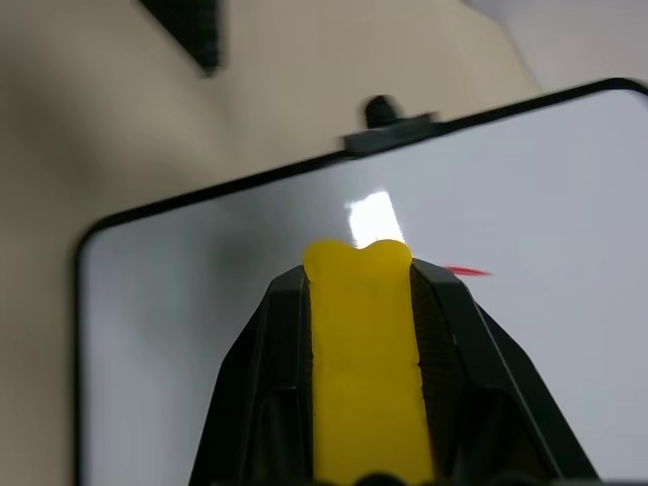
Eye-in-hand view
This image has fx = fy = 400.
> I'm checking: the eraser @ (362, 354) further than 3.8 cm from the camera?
Yes.
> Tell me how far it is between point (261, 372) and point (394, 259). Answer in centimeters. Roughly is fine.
4 cm.
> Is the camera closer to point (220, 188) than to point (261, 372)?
No.
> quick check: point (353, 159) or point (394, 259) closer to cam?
Point (394, 259).
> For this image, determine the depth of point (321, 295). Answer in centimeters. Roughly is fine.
9 cm.
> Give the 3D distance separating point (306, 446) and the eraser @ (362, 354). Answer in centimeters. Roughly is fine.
2 cm.
